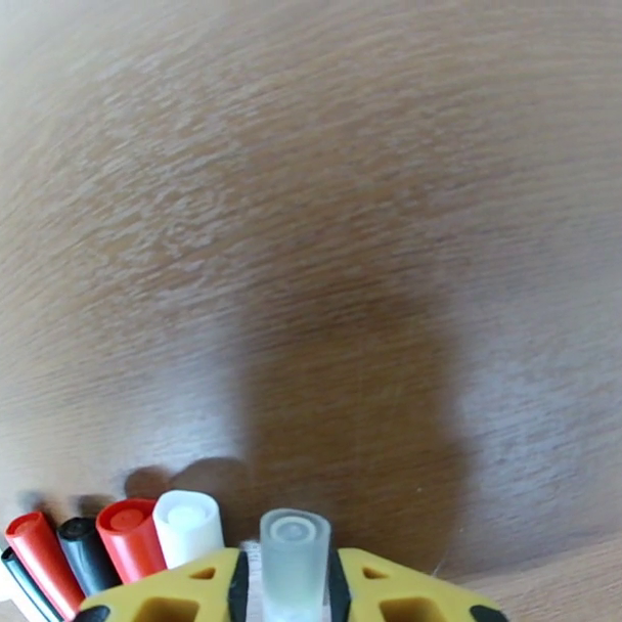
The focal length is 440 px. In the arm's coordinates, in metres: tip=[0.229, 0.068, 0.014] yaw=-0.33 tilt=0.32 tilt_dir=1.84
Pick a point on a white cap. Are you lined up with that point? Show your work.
White cap: at (186, 517)
Spot straight below the gripper: (309, 558)
Gap right in the image ≈ -0.028 m
Gap up in the image ≈ 0.008 m
Image right, in the arm's axes = (cos(yaw), sin(yaw)) = (cos(-0.33), sin(-0.33)) = (0.946, -0.324)
Image up, in the arm's axes = (-sin(yaw), cos(yaw)) = (0.324, 0.946)
Move = gap right × image right + gap up × image up = -0.028 × (0.946, -0.324) + 0.008 × (0.324, 0.946) = (-0.024, 0.017) m
New position = tip + move = (0.229, 0.068) + (-0.024, 0.017) = (0.205, 0.085) m
Length of the move = √((-0.024)² + 0.017²) = 0.029 m
Lined up (within 0.02 m)? 0.029 ≥ 0.02, so no
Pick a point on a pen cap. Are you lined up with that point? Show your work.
Pen cap: at (84, 549)
Spot straight below the gripper: (309, 558)
Gap right in the image ≈ -0.062 m
Gap up in the image ≈ -0.010 m, after correcting for the viewing angle (in raw pixels, the point is above the landing spot)
Image right, in the arm's axes = (cos(yaw), sin(yaw)) = (cos(-0.33), sin(-0.33)) = (0.946, -0.324)
Image up, in the arm's axes = (-sin(yaw), cos(yaw)) = (0.324, 0.946)
Move = gap right × image right + gap up × image up = -0.062 × (0.946, -0.324) + (-0.010) × (0.324, 0.946) = (-0.062, 0.011) m
New position = tip + move = (0.229, 0.068) + (-0.062, 0.011) = (0.167, 0.079) m
Length of the move = √((-0.062)² + 0.011²) = 0.063 m
Lined up (within 0.02 m)? 0.063 ≥ 0.02, so no
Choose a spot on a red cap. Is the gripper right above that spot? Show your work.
Red cap: at (126, 528)
Spot straight below the gripper: (309, 558)
Gap right in the image ≈ -0.045 m
Gap up in the image ≈ 0.002 m
Image right, in the arm's axes = (cos(yaw), sin(yaw)) = (cos(-0.33), sin(-0.33)) = (0.946, -0.324)
Image up, in the arm's axes = (-sin(yaw), cos(yaw)) = (0.324, 0.946)
Move = gap right × image right + gap up × image up = -0.045 × (0.946, -0.324) + 0.002 × (0.324, 0.946) = (-0.042, 0.016) m
New position = tip + move = (0.229, 0.068) + (-0.042, 0.016) = (0.187, 0.084) m
Length of the move = √((-0.042)² + 0.016²) = 0.045 m
Lined up (within 0.02 m)? 0.045 ≥ 0.02, so no
